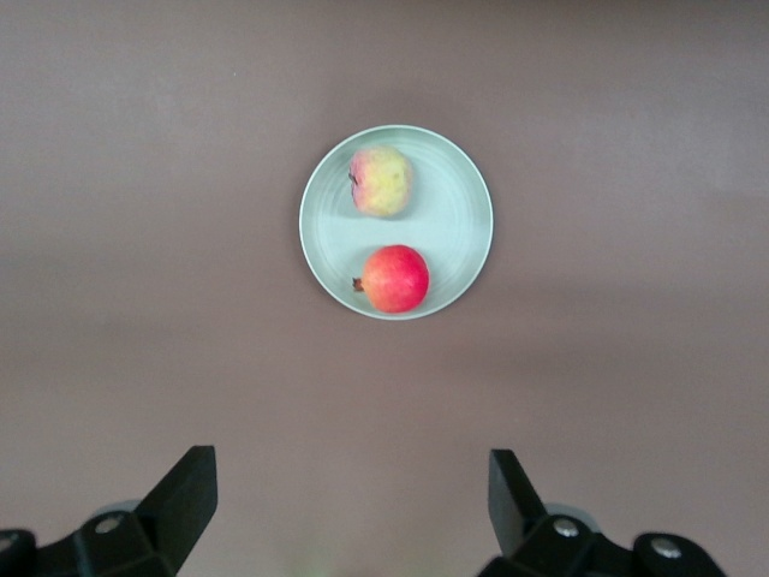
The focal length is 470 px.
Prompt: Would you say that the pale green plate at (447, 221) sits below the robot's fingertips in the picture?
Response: no

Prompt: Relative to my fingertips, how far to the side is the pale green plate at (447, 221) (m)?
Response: right 0.087

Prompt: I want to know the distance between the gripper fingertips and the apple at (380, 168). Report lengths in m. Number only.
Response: 0.371

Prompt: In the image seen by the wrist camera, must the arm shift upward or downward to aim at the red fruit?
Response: up

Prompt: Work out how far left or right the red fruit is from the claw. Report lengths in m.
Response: right 0.021

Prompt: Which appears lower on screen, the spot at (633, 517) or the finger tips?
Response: the spot at (633, 517)

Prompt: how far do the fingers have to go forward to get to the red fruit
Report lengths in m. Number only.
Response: 0.361

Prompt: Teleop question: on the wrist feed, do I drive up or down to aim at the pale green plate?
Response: up

